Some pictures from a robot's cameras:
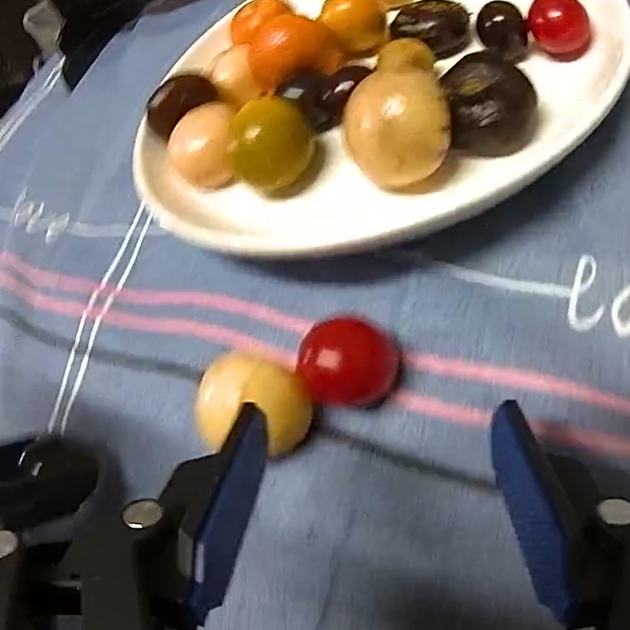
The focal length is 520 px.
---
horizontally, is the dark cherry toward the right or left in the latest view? right
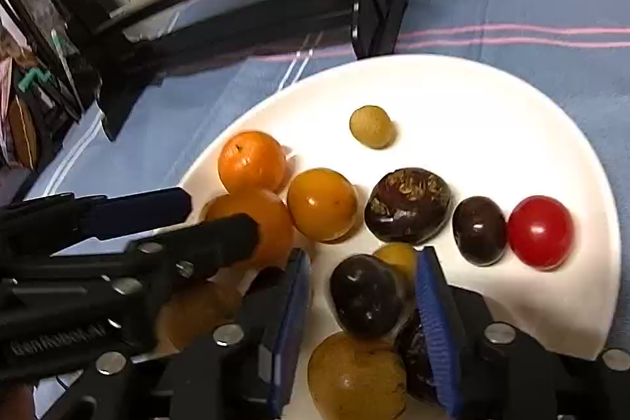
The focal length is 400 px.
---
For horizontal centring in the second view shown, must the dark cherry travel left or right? left
